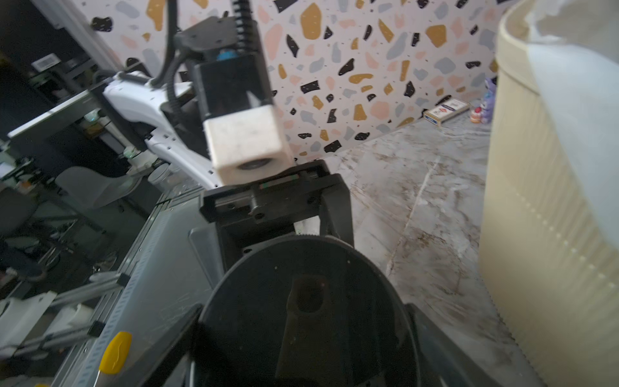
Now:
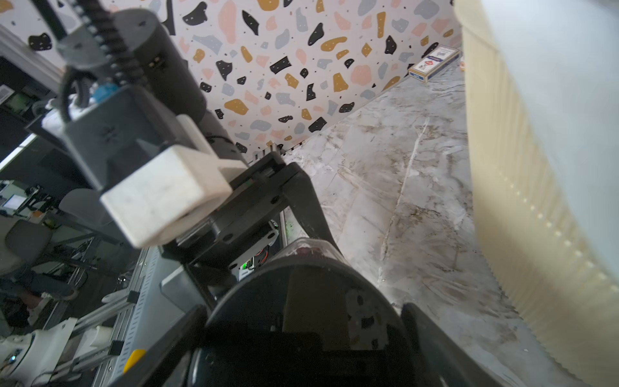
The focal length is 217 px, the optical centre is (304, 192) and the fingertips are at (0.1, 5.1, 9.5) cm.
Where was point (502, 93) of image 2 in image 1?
[535, 129]
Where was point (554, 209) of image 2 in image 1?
[572, 228]
